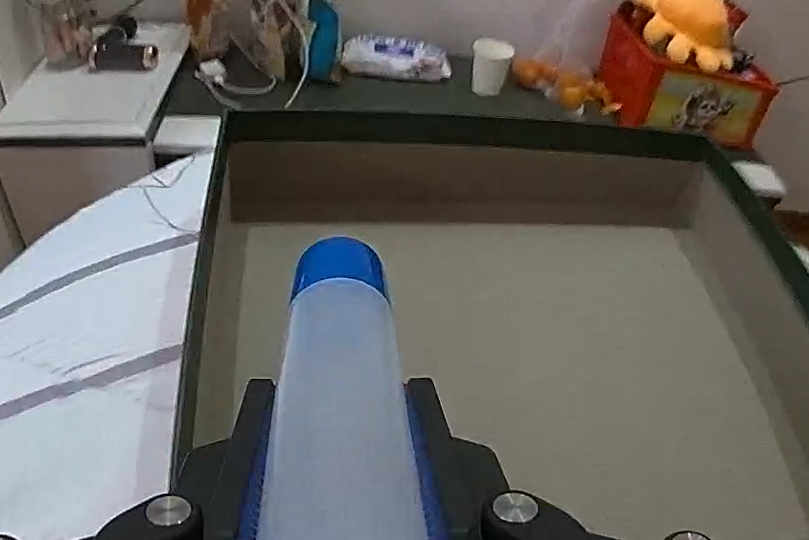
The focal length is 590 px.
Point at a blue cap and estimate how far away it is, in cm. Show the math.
Pixel: (335, 256)
Edge pixels: (297, 268), (382, 267)
Apparent span = sqrt((382 - 297)**2 + (268 - 267)**2) = 85 px
Physical span ~ 2.3 cm
Depth = focal length * physical span / apparent span = 590 * 2.3 / 85 = 16.0 cm
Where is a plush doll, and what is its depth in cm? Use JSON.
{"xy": [691, 18], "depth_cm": 86.6}
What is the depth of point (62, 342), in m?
0.241
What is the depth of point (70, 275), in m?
0.269
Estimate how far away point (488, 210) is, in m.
0.314
